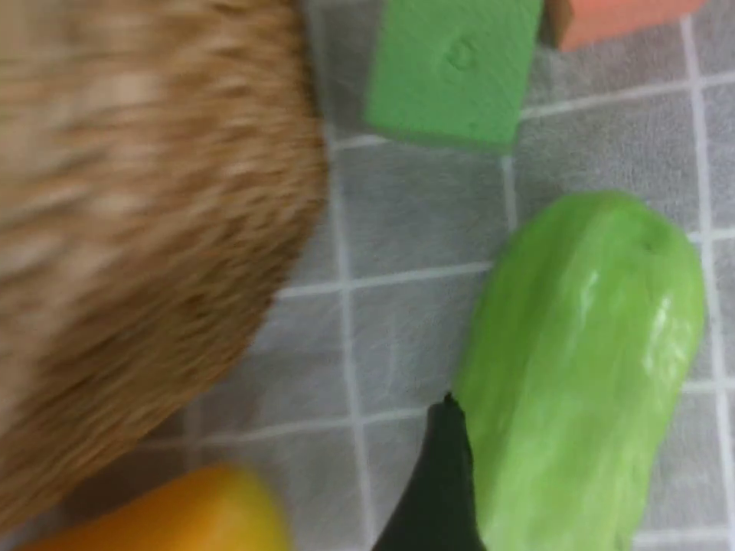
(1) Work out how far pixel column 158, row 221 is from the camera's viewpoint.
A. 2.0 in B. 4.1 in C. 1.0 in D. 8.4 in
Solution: B
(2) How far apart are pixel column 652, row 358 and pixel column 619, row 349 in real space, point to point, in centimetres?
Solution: 0.8 cm
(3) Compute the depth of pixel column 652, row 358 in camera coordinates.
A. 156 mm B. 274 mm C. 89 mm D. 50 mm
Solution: A
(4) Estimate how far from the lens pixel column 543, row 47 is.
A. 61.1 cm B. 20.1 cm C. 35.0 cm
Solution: B
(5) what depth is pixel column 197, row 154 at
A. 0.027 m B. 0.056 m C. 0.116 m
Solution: C
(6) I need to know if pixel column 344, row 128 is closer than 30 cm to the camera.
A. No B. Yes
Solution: B
